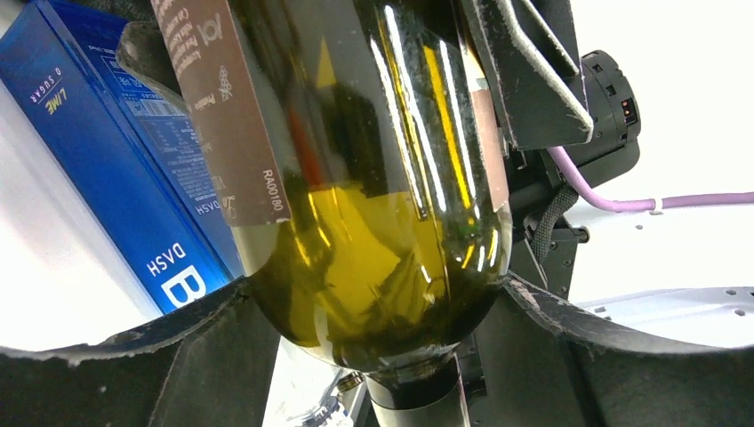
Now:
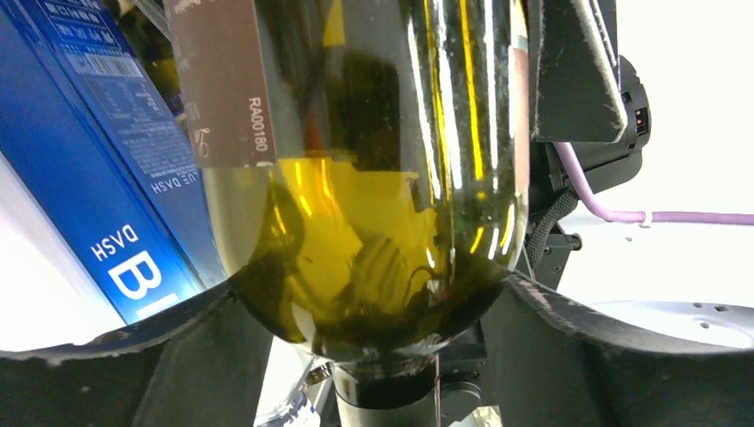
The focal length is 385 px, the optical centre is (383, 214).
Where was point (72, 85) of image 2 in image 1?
[131, 126]
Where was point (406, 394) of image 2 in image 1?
moved
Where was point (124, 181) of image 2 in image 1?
[173, 204]
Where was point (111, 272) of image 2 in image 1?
[163, 286]
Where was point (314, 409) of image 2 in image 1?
[348, 413]
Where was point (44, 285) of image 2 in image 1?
[110, 298]
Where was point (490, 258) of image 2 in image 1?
moved
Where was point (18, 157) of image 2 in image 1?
[88, 189]
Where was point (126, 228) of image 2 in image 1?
[176, 246]
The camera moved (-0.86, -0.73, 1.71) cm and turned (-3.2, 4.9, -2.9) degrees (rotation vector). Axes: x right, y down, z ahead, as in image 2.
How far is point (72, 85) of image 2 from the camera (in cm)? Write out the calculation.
Same point in image 1: (131, 126)
Lens distortion: small
Without the rotation = (131, 126) rotated by (3.2, -4.9, 2.9) degrees = (82, 82)
Parallax in x = 82 - 72 = 10 px
Pixels from centre = 82 - 383 = -301 px
Depth = (focal length * move right - pixels from centre * move ahead) / parallax = (385 * (-0.86) - (-301) * 1.71) / 10 = (-331.1 - (-514.71)) / 10 = 183.61 / 10 = 18.4 cm
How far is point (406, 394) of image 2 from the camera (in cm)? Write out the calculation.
Same point in image 1: it moved, so can't triangulate
Depth ~ 10.1 cm
